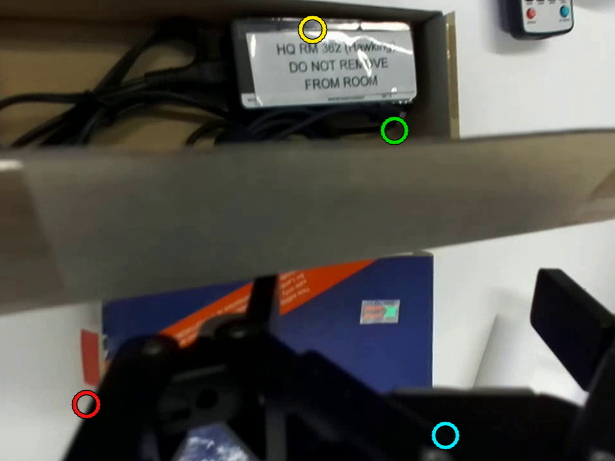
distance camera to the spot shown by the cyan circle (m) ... 0.08
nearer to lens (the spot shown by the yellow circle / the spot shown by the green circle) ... spot shown by the yellow circle
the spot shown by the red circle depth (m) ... 0.25
